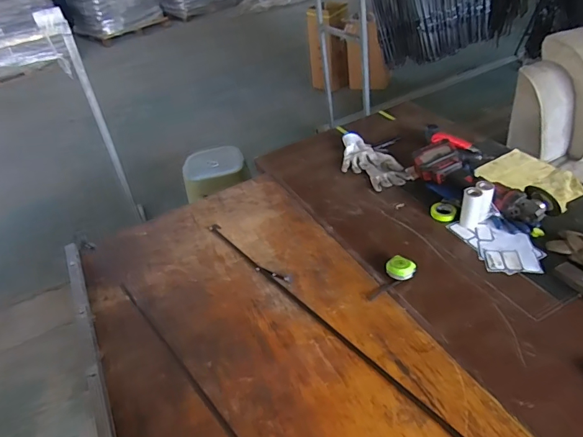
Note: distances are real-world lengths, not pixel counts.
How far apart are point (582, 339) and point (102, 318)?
1.02 meters

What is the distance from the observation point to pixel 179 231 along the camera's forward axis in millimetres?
1232

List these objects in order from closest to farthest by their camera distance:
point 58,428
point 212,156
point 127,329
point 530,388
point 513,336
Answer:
point 530,388, point 513,336, point 127,329, point 58,428, point 212,156

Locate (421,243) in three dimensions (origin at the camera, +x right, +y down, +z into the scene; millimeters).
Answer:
(322, 62, 1049)

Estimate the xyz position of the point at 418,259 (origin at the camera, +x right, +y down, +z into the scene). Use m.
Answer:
(0.301, 0.097, 1.008)

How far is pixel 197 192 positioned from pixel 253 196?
0.86 metres

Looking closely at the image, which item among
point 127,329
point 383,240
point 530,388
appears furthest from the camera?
point 383,240

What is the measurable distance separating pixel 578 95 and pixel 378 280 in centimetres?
128.3

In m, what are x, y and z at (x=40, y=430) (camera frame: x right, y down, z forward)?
(-0.938, 0.791, 1.588)

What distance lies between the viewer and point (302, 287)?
3.294ft

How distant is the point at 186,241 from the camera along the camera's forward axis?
120.0 cm

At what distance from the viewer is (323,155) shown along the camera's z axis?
1.48m

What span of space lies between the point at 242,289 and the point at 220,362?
205 millimetres

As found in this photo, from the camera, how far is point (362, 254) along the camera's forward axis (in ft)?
3.51

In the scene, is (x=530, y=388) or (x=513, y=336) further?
(x=513, y=336)

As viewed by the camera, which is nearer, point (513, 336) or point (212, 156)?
point (513, 336)

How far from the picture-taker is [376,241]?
109.4 centimetres

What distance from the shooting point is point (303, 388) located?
31.47 inches

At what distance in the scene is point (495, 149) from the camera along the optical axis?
1.55 metres

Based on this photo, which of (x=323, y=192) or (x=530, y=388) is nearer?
(x=530, y=388)

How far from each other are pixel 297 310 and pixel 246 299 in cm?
12.7

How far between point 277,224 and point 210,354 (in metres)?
0.44

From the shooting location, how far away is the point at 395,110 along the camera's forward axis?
168.8 centimetres
